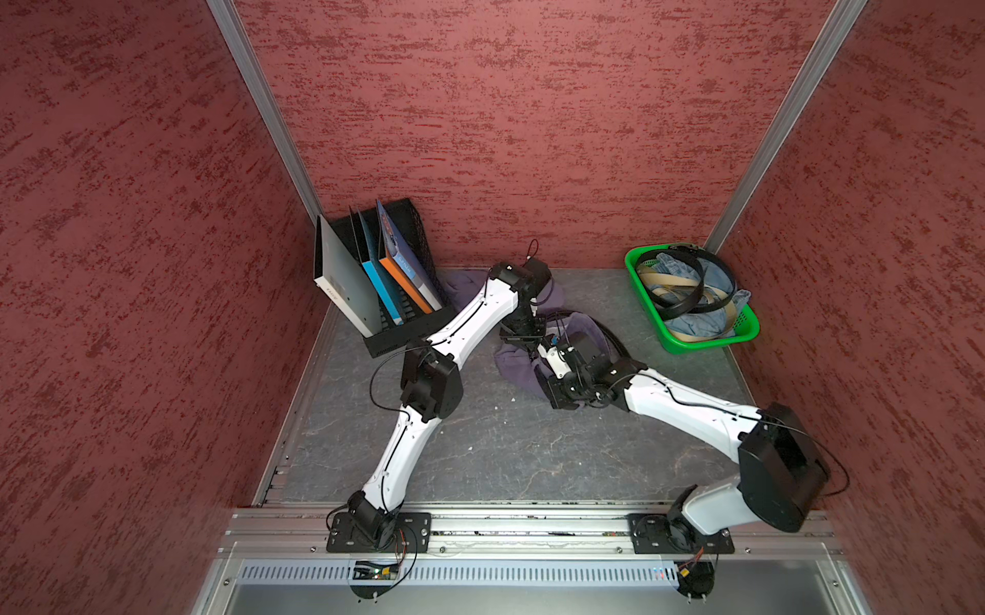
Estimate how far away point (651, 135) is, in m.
0.914
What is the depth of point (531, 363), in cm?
87.9
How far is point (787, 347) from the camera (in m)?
0.886
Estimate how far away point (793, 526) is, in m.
0.435
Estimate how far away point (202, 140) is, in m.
0.687
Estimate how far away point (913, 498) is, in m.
0.613
